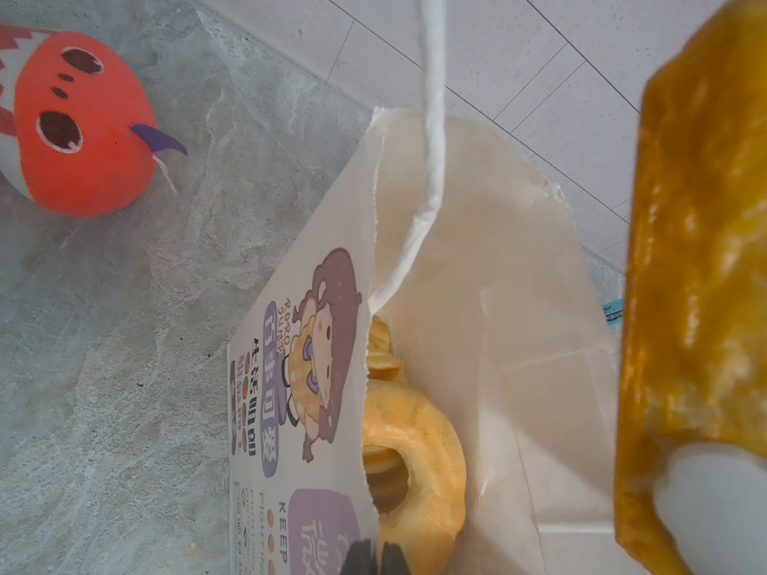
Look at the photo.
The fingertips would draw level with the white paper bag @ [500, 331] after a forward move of twelve centimetres.
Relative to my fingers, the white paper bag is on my right.
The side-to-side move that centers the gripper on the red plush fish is twenty-one centimetres left.
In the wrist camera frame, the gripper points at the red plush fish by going up.
